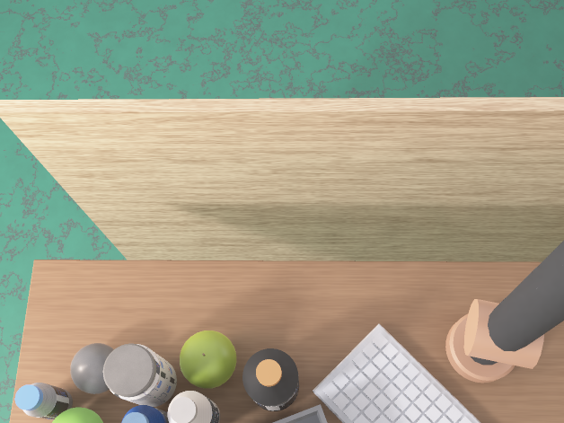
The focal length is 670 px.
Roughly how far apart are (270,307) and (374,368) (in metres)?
0.168

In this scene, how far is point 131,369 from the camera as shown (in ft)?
2.587

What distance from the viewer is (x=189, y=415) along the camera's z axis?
76.5 cm

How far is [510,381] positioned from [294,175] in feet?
1.446

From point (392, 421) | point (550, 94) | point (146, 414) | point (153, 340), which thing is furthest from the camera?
point (550, 94)

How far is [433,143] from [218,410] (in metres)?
0.477

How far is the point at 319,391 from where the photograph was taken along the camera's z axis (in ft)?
2.929

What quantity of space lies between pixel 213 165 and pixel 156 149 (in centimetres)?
9.6

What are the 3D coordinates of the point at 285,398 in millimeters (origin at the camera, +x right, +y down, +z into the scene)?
(4, 226, 806)

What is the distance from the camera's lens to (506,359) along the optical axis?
0.785m

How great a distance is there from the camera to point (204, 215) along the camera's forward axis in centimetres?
124.8

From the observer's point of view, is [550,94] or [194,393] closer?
[194,393]

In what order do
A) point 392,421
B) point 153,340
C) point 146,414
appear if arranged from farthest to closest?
point 153,340 > point 392,421 > point 146,414

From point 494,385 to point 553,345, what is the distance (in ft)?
0.334

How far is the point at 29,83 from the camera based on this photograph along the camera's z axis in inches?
75.05

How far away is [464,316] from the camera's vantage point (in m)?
0.903

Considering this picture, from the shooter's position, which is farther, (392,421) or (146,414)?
(392,421)

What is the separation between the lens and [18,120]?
90.8cm

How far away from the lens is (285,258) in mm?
1506

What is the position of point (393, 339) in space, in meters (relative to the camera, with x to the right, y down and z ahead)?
(0.153, 0.175, 0.914)

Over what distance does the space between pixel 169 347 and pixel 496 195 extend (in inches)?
23.65

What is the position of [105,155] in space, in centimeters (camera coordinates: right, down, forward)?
(-26.8, -8.4, 100.9)
